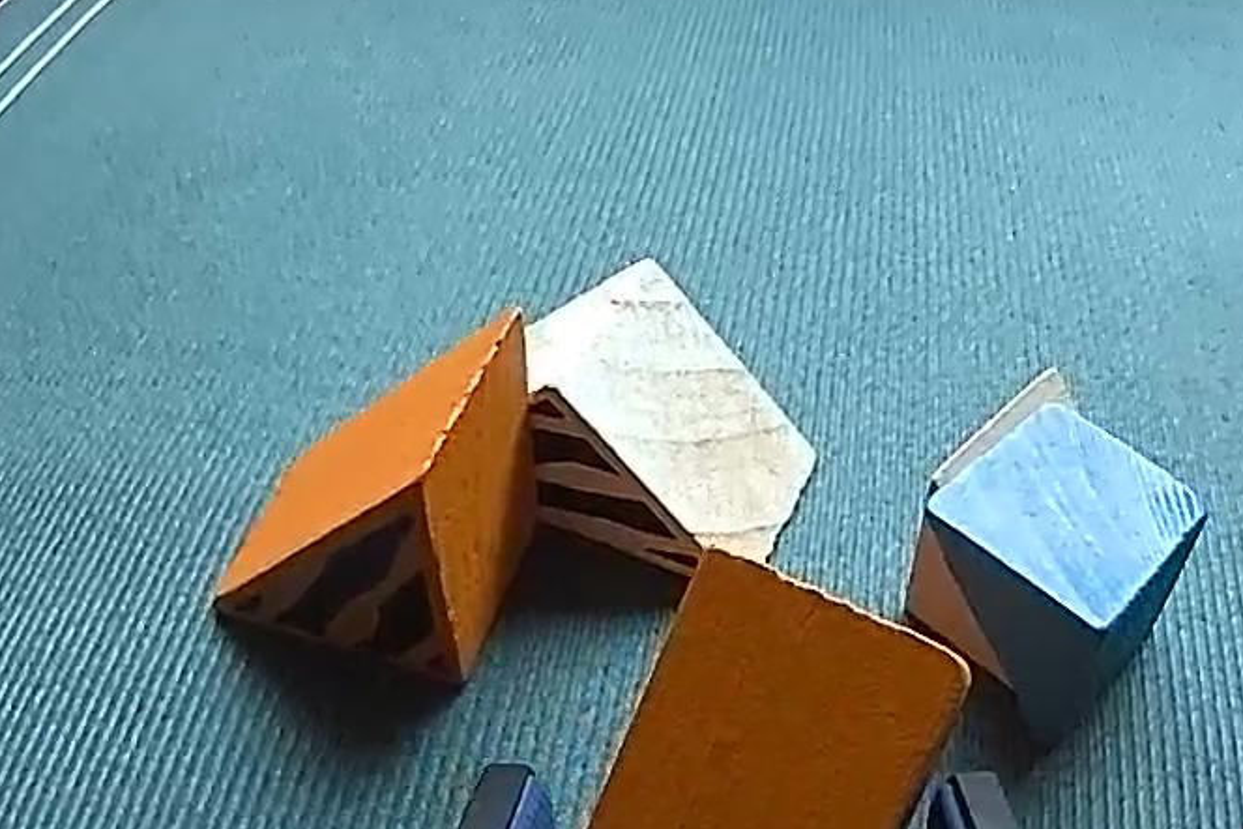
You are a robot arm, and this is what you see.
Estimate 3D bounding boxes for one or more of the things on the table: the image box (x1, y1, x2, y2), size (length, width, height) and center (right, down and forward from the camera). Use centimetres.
orange wooden block: [213, 309, 532, 681]; [4.0, 2.7, 4.2]; [-3.4, 1.2, 14.6] cm

